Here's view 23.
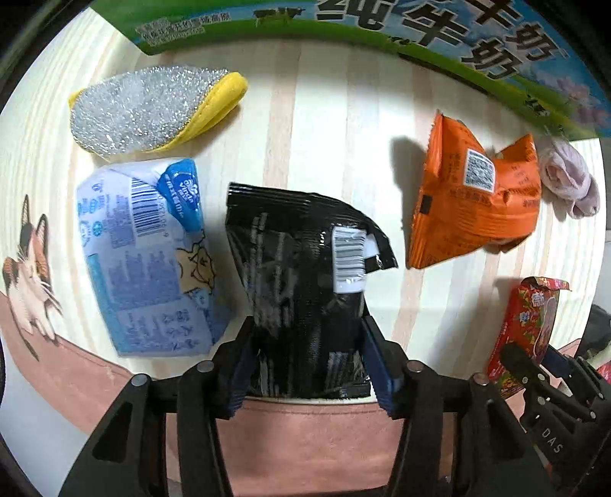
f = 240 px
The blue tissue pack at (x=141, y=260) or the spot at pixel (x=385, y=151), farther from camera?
The spot at pixel (x=385, y=151)

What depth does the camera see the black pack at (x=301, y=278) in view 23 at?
8.1 cm

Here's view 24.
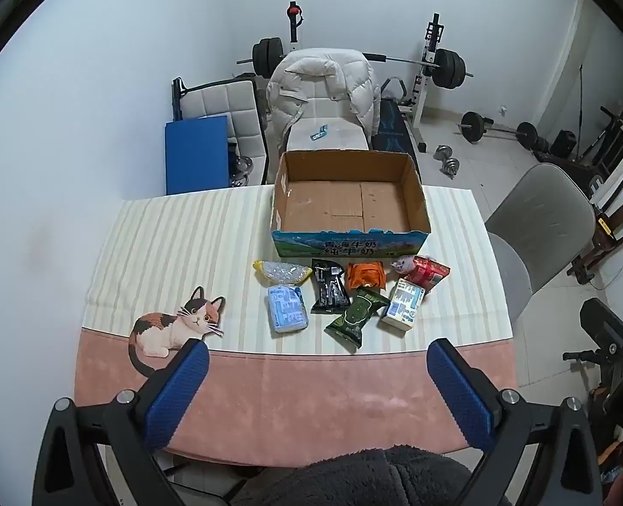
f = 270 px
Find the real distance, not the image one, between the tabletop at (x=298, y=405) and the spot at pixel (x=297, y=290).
23.5 cm

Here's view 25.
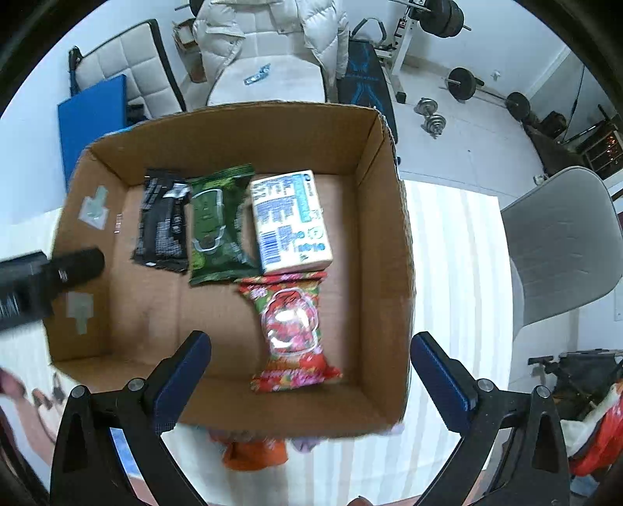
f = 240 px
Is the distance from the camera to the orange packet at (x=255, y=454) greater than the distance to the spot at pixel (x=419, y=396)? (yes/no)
No

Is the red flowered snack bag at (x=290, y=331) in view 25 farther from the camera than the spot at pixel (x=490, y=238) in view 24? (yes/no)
No

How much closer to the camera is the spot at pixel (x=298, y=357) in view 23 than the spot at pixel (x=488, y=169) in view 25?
102.5 cm

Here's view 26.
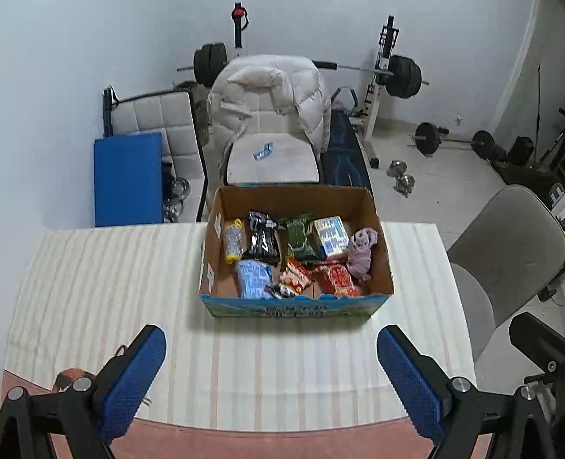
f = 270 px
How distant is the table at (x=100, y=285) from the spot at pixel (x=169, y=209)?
53.4 cm

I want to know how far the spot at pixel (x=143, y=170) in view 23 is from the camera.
7.5 cm

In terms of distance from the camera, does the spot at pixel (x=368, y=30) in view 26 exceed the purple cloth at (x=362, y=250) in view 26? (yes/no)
Yes

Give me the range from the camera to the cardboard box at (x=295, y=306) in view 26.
43.5 cm

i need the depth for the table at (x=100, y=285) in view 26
51.3 cm

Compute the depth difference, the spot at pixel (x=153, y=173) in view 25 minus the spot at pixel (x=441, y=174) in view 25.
-85.0 cm

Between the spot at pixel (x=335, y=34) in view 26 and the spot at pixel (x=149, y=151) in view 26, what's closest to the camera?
The spot at pixel (x=149, y=151) in view 26

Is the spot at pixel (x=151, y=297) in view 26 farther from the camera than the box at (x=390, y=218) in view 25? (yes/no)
Yes

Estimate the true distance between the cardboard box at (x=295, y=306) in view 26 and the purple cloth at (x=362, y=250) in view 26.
16.8 cm

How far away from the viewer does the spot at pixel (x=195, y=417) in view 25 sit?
12.3 cm

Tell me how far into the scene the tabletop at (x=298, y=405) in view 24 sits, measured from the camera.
45.0 cm

